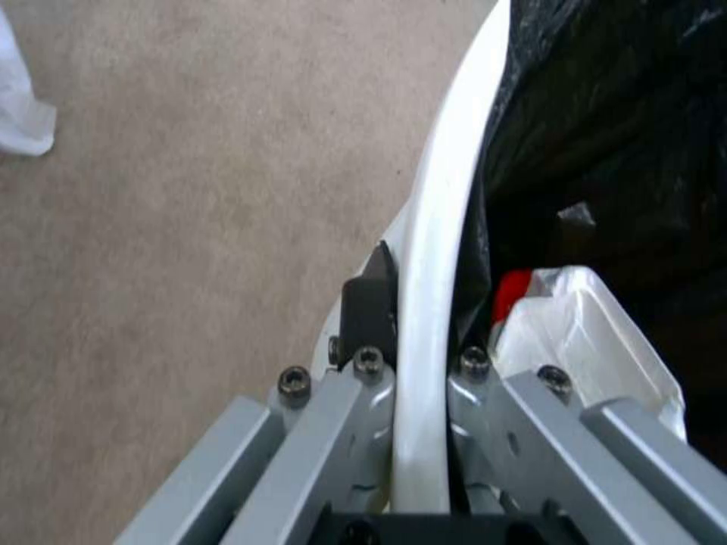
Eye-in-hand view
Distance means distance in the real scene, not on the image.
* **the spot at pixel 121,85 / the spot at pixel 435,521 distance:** 710 mm
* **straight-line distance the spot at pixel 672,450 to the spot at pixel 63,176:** 636 mm
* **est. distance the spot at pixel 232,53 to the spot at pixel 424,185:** 727 mm
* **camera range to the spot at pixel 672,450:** 71 mm
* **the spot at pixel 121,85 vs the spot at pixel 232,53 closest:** The spot at pixel 121,85
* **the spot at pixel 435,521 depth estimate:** 64 mm
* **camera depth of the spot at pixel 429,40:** 1030 mm
